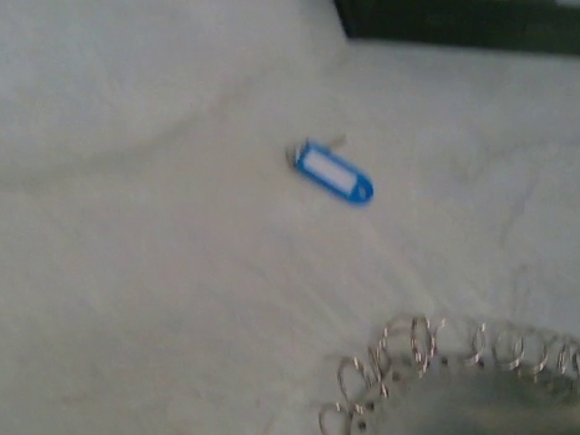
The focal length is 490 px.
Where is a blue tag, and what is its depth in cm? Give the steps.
Pixel: (316, 162)
Edges: (298, 149), (370, 197)
Span in the image = sqrt((370 - 298)^2 + (197 - 149)^2) = 87 px
Physical span ≈ 4.6 cm
Distance = focal length * physical span / span in the image = 490 * 4.6 / 87 = 25.9 cm
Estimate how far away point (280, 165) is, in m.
0.264
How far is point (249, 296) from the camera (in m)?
0.224
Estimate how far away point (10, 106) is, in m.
0.246
